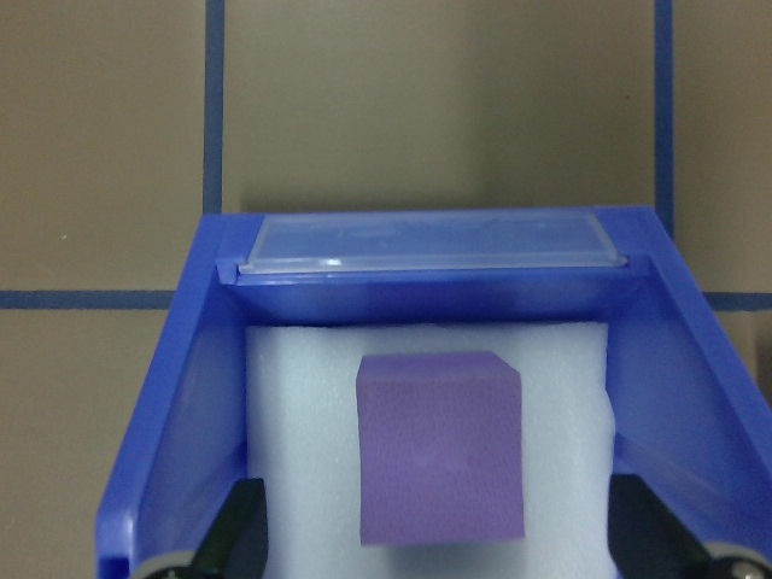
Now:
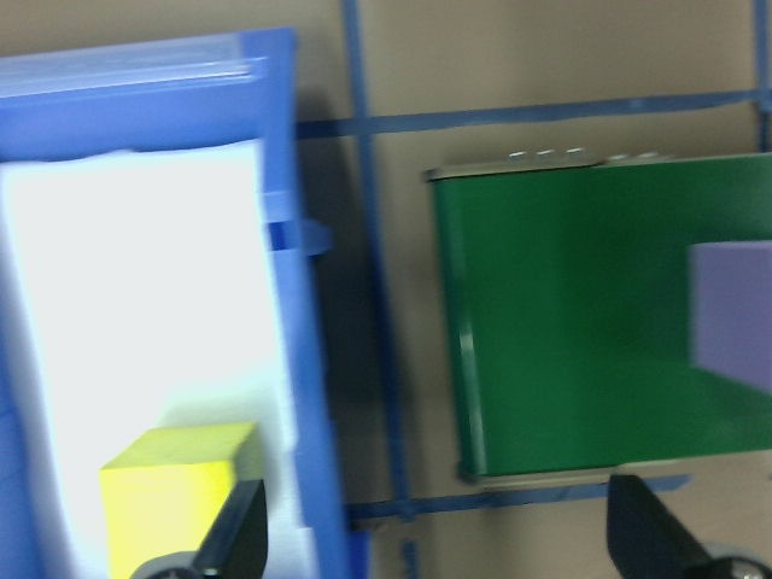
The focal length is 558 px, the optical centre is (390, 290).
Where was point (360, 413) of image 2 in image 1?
out of view
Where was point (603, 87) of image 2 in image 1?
out of view
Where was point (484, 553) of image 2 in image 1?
out of view
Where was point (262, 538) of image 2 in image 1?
on the gripper
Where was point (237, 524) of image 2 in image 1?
on the gripper
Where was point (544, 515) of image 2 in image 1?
out of view
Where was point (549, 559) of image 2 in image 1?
out of view
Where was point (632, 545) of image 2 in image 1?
on the gripper
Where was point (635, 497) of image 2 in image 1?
on the gripper
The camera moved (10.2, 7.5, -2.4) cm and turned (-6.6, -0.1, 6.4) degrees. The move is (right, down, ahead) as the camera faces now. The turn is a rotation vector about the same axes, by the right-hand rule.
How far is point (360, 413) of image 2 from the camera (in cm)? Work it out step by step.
Match in image 1: out of view, so can't triangulate
Depth by eye ≈ 34.0 cm
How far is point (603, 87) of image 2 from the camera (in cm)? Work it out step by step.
Match in image 1: out of view, so can't triangulate
Depth by eye ≈ 32.0 cm
